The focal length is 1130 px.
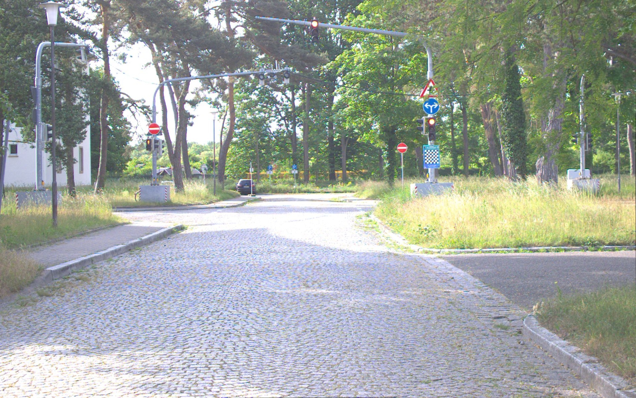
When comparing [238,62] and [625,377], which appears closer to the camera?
[625,377]

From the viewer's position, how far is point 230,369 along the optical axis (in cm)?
891

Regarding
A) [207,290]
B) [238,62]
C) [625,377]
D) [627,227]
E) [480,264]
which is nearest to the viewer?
[625,377]

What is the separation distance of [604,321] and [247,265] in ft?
32.1

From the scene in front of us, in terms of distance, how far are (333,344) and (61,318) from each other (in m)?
3.89

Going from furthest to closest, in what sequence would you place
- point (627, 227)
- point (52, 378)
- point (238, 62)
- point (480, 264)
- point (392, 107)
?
point (392, 107) → point (238, 62) → point (627, 227) → point (480, 264) → point (52, 378)

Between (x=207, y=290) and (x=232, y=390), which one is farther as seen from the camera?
(x=207, y=290)

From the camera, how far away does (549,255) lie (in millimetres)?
21539

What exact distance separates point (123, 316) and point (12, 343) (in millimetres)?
1928

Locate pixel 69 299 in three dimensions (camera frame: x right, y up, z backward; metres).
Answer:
(-3.18, -1.35, -14.67)

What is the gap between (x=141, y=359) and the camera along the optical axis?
950cm

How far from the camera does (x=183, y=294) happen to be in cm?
1469

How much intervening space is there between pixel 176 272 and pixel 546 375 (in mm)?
10008

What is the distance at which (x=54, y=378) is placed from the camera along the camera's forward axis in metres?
8.76

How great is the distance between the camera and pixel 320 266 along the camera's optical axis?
1868 cm

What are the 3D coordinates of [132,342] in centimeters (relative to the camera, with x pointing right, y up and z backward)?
(-169, -135, -1044)

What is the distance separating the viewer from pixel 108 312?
512 inches

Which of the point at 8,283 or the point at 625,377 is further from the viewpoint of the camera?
the point at 8,283

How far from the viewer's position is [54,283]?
1710 centimetres

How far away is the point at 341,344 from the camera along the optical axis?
10268 mm

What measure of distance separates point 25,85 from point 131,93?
10.7 meters

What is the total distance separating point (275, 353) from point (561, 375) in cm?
240

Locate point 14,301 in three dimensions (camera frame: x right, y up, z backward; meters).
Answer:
(-3.92, -1.37, -14.75)
